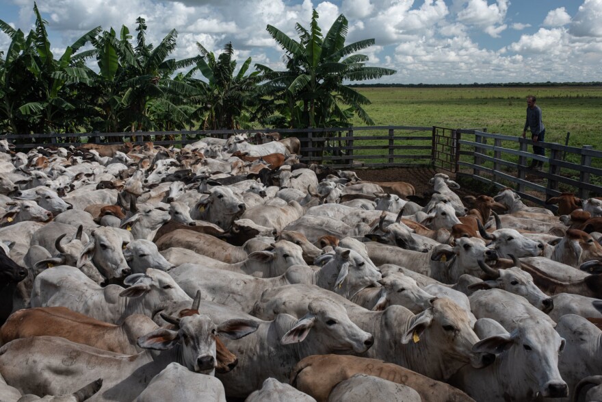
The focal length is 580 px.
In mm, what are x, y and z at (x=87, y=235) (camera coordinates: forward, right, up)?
(8617, -3164, -506)

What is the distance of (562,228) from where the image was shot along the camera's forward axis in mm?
9414

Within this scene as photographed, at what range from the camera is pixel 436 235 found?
9.09m

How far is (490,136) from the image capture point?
16344mm

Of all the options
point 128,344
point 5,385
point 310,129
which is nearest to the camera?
point 5,385

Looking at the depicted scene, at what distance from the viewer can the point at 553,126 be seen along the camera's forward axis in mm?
37812

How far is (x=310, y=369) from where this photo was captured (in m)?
4.57

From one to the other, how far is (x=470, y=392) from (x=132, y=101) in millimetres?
23802

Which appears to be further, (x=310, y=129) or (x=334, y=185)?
(x=310, y=129)

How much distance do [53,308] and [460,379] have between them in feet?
12.9

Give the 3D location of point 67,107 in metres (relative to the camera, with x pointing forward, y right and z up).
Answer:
(24.16, -9.69, 3.86)

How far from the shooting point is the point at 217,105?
93.1ft

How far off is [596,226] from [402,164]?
41.6 feet

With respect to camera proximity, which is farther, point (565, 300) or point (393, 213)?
point (393, 213)

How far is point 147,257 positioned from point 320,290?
228 centimetres

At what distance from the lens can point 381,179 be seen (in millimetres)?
19344

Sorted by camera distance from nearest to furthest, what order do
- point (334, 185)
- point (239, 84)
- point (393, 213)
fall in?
point (393, 213) → point (334, 185) → point (239, 84)

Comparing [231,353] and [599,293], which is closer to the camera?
[231,353]

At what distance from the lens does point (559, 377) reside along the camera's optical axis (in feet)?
14.6

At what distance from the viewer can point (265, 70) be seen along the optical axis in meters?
24.1

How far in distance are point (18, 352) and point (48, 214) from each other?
607 centimetres

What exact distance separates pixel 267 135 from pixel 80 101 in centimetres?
906

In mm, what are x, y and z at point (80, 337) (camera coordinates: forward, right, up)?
(5312, -2013, -1242)
